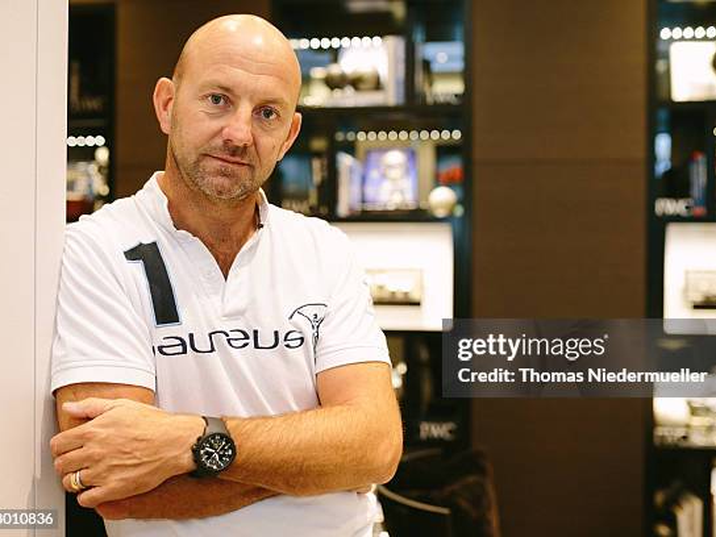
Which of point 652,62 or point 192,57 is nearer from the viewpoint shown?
point 192,57

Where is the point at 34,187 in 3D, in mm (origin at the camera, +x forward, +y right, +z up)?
(1161, -479, 120)

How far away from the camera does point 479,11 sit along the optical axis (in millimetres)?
3184

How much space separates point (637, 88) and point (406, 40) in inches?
39.1

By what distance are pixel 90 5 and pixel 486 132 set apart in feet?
6.07

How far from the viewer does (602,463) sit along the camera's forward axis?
3.12 meters

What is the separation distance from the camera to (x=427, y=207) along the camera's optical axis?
11.6 ft

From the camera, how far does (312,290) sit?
1.36 metres

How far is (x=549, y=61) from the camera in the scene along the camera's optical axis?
10.3 feet

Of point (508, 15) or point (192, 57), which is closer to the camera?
point (192, 57)

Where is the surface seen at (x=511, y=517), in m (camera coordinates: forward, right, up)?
(3.16, 0.62, -1.01)

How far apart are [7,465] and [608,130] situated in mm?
2643

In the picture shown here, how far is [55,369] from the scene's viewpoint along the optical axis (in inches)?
45.3

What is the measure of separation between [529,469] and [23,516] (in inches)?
94.0

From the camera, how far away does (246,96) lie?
1.28m

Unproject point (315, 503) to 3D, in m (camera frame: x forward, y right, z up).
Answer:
(1.26, -0.07, -0.38)

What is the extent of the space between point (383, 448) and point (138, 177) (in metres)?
2.51

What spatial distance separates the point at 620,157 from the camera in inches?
123

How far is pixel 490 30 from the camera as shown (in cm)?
317

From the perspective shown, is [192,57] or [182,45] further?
[182,45]

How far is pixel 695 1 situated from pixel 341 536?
2837 millimetres
